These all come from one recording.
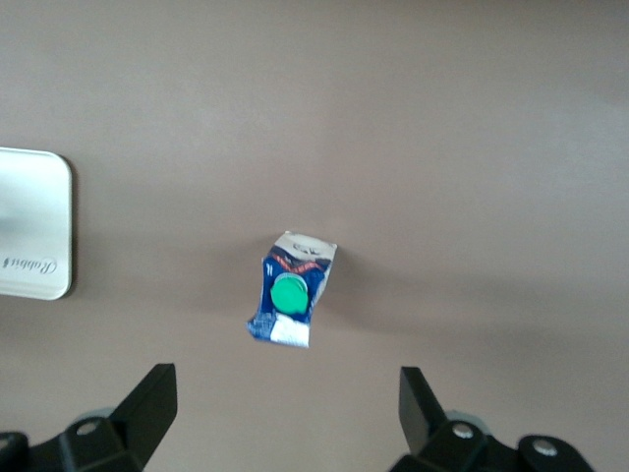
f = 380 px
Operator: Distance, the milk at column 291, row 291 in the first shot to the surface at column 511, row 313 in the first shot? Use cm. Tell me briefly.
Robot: Roughly 34.6 centimeters in a straight line.
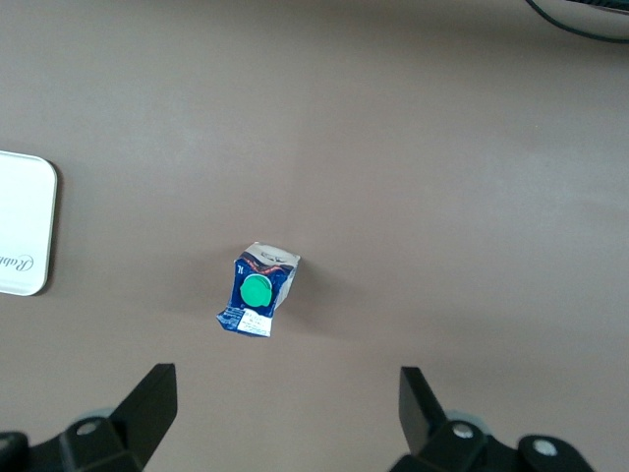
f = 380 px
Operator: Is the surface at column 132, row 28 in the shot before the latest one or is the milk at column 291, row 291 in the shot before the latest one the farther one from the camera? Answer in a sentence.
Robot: The surface at column 132, row 28 in the shot before the latest one lies farther out.
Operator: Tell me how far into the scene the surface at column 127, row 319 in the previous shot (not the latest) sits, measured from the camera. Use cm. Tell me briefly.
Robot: 57.6 centimeters from the camera.
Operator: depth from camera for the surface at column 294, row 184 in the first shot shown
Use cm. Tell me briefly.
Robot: Looks like 52.2 centimeters.
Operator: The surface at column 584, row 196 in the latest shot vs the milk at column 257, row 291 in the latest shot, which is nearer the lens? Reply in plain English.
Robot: Looks like the milk at column 257, row 291 in the latest shot.
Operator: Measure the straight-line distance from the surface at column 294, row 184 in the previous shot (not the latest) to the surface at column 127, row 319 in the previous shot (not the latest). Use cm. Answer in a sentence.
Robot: I'd say 33.0 centimeters.
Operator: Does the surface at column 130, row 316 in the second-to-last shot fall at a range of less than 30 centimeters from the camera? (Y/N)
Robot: N
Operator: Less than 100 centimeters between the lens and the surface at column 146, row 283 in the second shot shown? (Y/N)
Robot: Y
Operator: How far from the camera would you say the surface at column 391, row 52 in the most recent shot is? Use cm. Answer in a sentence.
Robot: It's roughly 56.9 centimeters from the lens.
